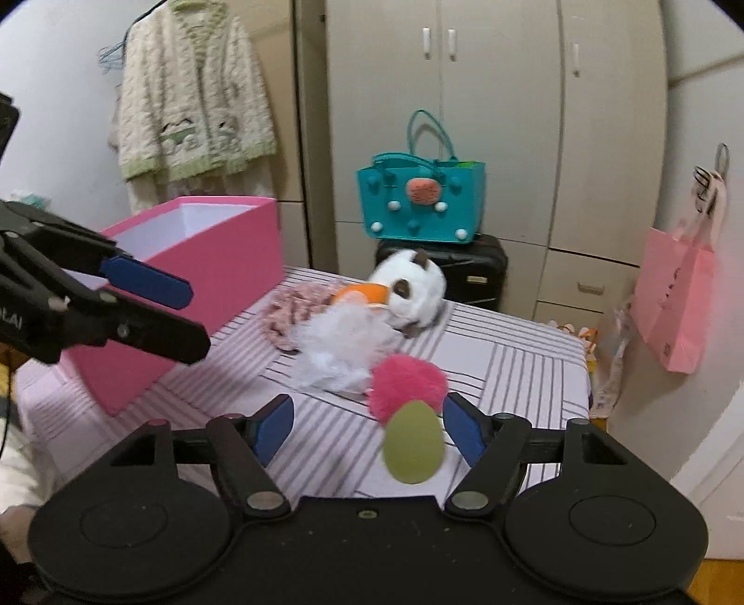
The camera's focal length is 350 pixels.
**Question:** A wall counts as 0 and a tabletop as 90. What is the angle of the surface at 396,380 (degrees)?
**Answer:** 67

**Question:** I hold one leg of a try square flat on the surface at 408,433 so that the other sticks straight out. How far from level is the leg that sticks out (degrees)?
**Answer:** 40

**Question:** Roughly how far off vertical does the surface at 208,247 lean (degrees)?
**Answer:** 1

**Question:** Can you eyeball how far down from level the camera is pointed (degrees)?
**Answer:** 30

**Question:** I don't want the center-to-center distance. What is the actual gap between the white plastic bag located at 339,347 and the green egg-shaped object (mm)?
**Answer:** 44

